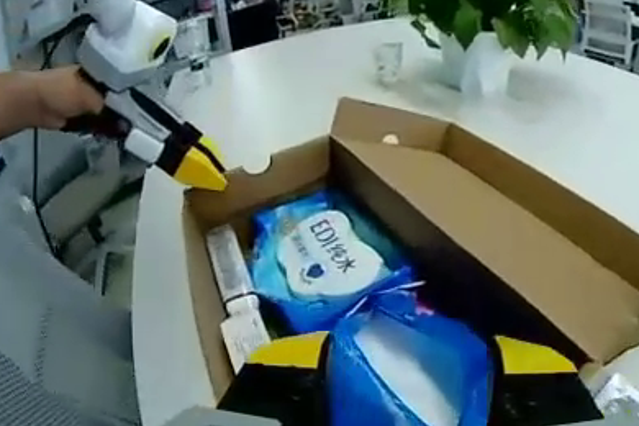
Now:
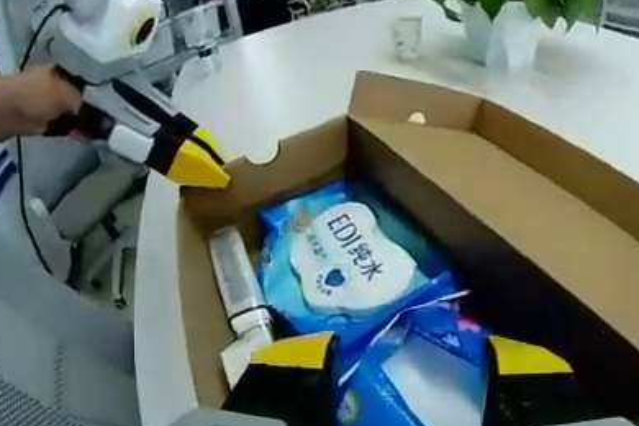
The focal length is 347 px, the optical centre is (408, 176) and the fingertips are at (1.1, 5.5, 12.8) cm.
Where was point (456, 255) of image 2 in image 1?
[416, 254]
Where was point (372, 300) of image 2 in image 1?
[346, 288]
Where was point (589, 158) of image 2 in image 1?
[542, 177]
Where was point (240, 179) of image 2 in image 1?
[235, 185]
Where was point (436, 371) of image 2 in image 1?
[396, 341]
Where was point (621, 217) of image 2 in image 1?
[566, 227]
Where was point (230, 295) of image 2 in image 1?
[225, 283]
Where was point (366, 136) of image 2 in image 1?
[345, 154]
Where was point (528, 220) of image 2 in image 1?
[477, 226]
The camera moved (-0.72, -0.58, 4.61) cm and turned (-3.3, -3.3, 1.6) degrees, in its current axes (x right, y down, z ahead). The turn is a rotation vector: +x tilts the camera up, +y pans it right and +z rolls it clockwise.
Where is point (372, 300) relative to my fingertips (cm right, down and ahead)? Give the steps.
Same point in image 1: (346, 288)
Lens distortion: small
Without the rotation = (346, 288) rotated by (3.3, 3.3, -1.6) degrees = (370, 267)
Disparity in y = 267 - 300 = -33 px
Pixels from centre = 267 - 176 = 91 px
Depth = (focal length × move down - pixels from centre × move ahead) / disparity = (347 × (-0.58) - 91 × 4.61) / (-33) = (-201.26 - 419.51) / (-33) = -620.77 / (-33) = 18.8 cm
Right of the camera ≈ -2.0 cm
Down from the camera ≈ 7.1 cm
Offset = (right, down, depth) - fingertips = (-2.0, 7.1, 18.8) - (1.1, 5.5, 12.8) = (-3.1, 1.6, 6.0) cm
Between the fingers? no
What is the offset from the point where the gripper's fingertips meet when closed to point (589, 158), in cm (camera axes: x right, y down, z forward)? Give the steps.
Same point in image 1: (542, 177)
Lens distortion: too large to triangulate
Depth by eye ≈ 26.6 cm
Right of the camera ≈ 15.3 cm
Down from the camera ≈ -1.5 cm
Offset = (right, down, depth) - fingertips = (15.3, -1.5, 26.6) - (1.1, 5.5, 12.8) = (14.2, -7.0, 13.8) cm
Between the fingers? no
